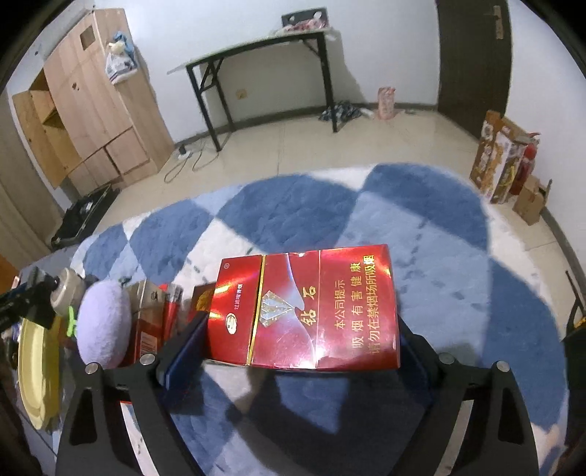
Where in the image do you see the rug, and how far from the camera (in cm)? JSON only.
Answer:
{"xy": [403, 220], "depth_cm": 18.8}

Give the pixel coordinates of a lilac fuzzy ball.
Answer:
[104,326]

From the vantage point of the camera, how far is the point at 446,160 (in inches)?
40.96

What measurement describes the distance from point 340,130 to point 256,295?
1.519m

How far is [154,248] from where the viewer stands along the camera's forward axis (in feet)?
0.856

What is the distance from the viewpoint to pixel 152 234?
10.87 inches

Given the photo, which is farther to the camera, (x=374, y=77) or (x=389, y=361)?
(x=374, y=77)

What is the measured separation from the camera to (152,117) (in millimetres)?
1336

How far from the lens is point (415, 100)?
1451 mm

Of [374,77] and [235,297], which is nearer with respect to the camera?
[235,297]

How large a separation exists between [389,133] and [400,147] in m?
0.192

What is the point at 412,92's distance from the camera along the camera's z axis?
1.395 meters

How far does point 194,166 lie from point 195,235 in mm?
1390

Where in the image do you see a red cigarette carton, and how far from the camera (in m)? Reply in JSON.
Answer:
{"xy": [308, 308], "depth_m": 0.095}

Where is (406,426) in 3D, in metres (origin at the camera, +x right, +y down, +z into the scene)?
(0.071, 0.114, 0.097)

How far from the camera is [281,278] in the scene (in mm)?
106

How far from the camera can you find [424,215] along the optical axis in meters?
0.187

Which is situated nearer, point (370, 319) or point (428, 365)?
point (428, 365)

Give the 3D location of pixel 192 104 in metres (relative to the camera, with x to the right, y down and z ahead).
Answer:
(-0.867, -1.207, 1.452)

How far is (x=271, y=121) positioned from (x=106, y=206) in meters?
1.559
